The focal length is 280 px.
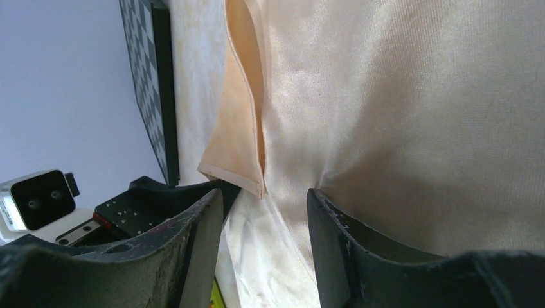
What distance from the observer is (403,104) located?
92mm

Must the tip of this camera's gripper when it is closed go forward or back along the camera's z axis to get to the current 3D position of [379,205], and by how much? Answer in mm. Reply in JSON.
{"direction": "back", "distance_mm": 38}

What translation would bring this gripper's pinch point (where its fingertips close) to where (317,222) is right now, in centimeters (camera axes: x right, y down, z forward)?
(2.3, 0.8, -3.0)

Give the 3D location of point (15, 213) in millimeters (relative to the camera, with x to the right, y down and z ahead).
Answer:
(-201, 45, 214)

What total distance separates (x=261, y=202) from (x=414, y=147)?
0.13m

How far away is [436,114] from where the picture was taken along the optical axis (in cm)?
8.4

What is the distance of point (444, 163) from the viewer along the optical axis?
8.5 cm

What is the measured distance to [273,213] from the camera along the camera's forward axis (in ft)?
0.63

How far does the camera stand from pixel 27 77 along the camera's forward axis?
0.57 metres

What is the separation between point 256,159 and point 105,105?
2.019ft

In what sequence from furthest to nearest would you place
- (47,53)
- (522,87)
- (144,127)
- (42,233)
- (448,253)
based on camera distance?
(144,127)
(47,53)
(42,233)
(448,253)
(522,87)

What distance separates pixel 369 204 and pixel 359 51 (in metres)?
0.06

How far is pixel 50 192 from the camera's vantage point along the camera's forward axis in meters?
0.23

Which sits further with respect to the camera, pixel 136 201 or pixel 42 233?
pixel 136 201

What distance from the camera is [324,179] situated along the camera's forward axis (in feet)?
0.45

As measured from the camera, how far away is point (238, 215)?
263 millimetres

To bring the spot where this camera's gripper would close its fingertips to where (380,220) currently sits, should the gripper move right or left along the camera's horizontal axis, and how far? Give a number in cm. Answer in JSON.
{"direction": "right", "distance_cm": 4.8}

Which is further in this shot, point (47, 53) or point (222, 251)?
point (47, 53)

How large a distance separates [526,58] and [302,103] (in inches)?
3.36

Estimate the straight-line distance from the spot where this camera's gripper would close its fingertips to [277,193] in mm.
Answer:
31

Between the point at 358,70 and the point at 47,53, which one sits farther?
the point at 47,53

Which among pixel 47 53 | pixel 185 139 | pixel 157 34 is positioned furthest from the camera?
pixel 47 53

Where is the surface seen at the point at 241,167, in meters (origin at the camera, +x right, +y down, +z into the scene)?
(-0.024, 0.009, 0.214)

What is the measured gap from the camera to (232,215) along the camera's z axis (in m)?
0.28

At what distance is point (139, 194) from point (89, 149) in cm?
49.9

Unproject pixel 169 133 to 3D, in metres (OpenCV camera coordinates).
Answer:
(-0.158, -0.034, 0.425)

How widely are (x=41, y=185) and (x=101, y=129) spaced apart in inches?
19.35
